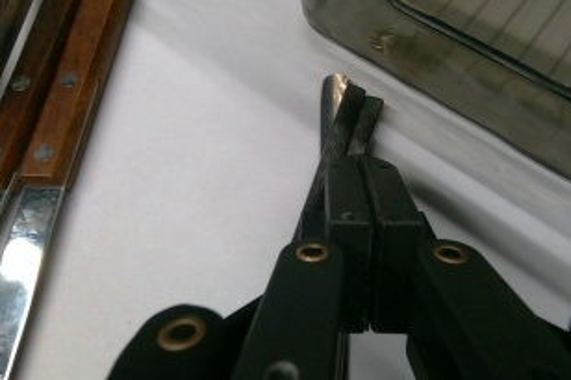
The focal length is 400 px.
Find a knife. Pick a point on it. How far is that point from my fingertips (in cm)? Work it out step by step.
Where the fingertips would meet: pixel (348, 181), depth ≈ 11.2 cm
Knife: pixel (50, 160), depth ≈ 12.5 cm
Ahead = object depth − fingertip depth = 12.5 − 11.2 = 1.3 cm
Right of the fingertips ≈ -9.2 cm
Down from the fingertips ≈ -0.6 cm
Distance = √(ahead² + right² + down²) = √(1.3² + (-9.2)² + (-0.6)²) = 9.3 cm
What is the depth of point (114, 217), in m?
0.12
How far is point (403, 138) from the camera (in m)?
0.12
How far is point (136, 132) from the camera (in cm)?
13.7
